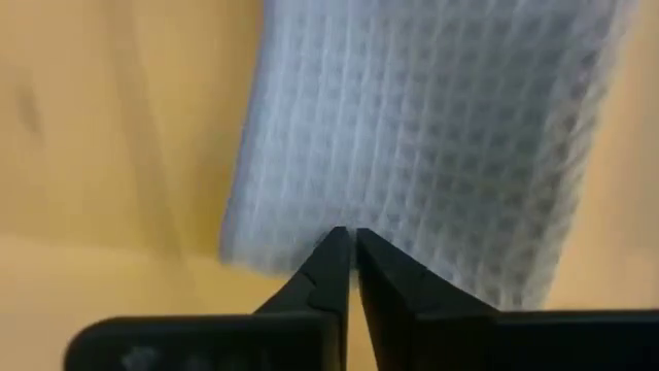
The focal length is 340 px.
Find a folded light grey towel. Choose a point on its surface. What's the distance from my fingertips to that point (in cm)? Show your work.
Where the fingertips would meet: pixel (361, 242), depth ~ 10.9 cm
Folded light grey towel: pixel (432, 134), depth ~ 11.7 cm
Forward = object depth - fingertip depth = 11.7 - 10.9 = 0.8 cm
Right of the fingertips ~ 2.6 cm
Down from the fingertips ~ -3.6 cm
Total distance = sqrt(forward**2 + right**2 + down**2) = sqrt(0.8**2 + 2.6**2 + (-3.6)**2) = 4.5 cm
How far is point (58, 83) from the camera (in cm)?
12.8
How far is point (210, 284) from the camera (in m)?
0.14
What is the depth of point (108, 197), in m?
0.14
